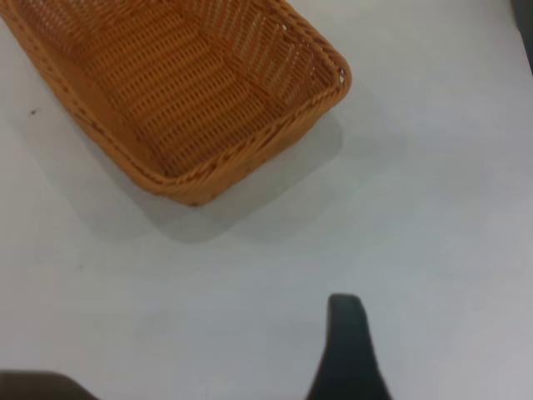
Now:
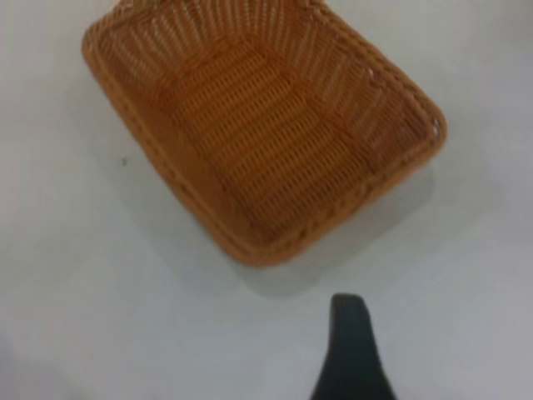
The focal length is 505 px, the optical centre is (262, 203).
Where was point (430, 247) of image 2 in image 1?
[338, 197]
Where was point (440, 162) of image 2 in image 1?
[348, 122]
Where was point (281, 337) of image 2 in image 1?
[194, 282]
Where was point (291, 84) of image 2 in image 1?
[208, 43]
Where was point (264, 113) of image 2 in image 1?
[181, 70]
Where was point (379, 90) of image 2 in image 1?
[291, 45]
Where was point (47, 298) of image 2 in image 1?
out of view
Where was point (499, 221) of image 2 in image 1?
[399, 174]
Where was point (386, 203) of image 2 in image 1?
[299, 158]
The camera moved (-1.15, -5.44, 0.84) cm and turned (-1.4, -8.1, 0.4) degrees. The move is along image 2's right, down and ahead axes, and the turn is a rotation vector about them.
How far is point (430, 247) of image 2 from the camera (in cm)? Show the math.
Match in image 1: (338, 197)
Lens distortion: small
With the camera's turn undone = (338, 197) rotated by (1.4, 8.1, -0.4) degrees = (413, 183)
Parallax in y = 183 − 247 = -64 px
Pixels from centre = 183 − 203 = -20 px
Depth = (focal length × move down − pixels from centre × move ahead) / parallax = (505 × (-5.44) − (-20) × 0.84) / (-64) = (-2747.2 − (-16.8)) / (-64) = -2730.4 / (-64) = 42.7 cm
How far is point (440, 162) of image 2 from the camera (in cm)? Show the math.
Match in image 1: (348, 122)
Lens distortion: small
With the camera's turn undone = (348, 122) rotated by (1.4, 8.1, -0.4) degrees = (424, 105)
Parallax in y = 105 − 162 = -57 px
Pixels from centre = 105 − 203 = -98 px
Depth = (focal length × move down − pixels from centre × move ahead) / parallax = (505 × (-5.44) − (-98) × 0.84) / (-57) = (-2747.2 − (-82.32)) / (-57) = -2664.88 / (-57) = 46.8 cm
